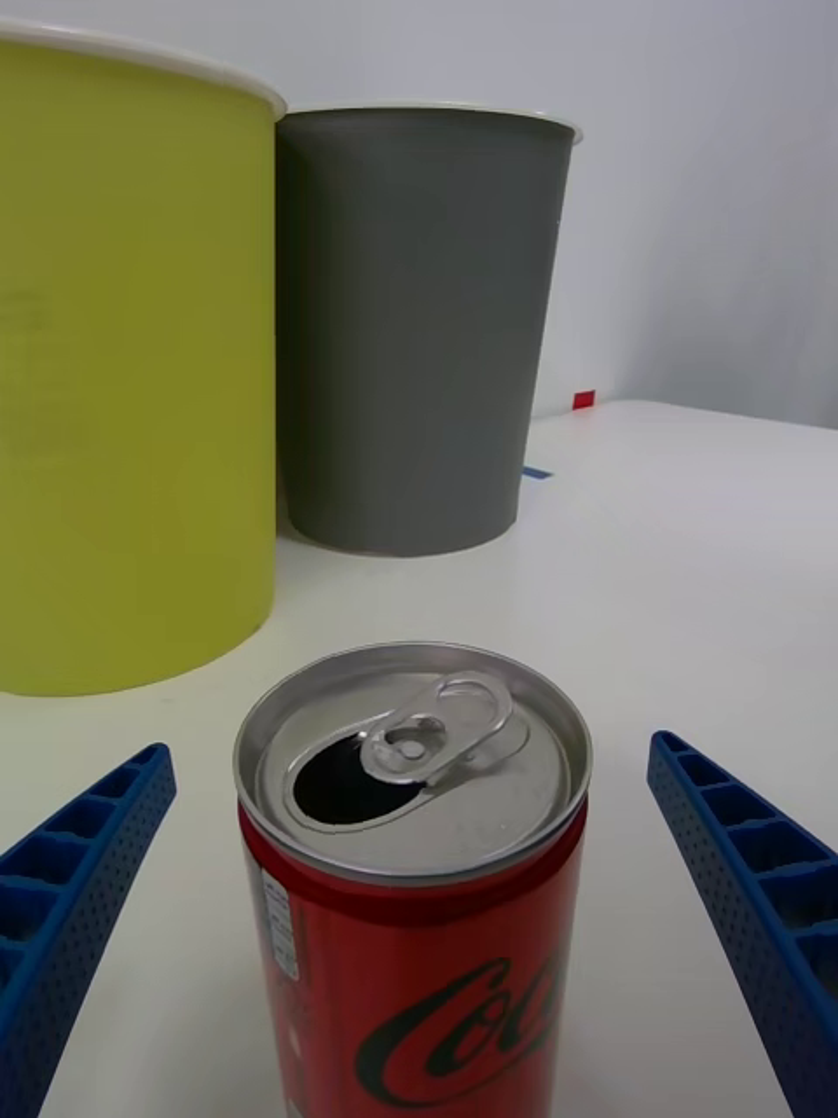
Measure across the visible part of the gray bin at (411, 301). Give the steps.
True size ≈ 23.0 cm
Opposite edges: (426, 107), (426, 552)
Apparent size = 552 - 107 = 445 px
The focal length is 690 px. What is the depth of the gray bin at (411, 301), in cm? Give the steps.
Distance from the camera = focal length * true size / apparent size = 690 * 23.0 / 445 = 35.7 cm
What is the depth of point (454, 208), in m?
0.335
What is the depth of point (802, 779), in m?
0.237
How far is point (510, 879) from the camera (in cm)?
8.5
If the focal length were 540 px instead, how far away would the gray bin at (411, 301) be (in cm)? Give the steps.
Distance from the camera = focal length * true size / apparent size = 540 * 23.0 / 445 = 27.9 cm
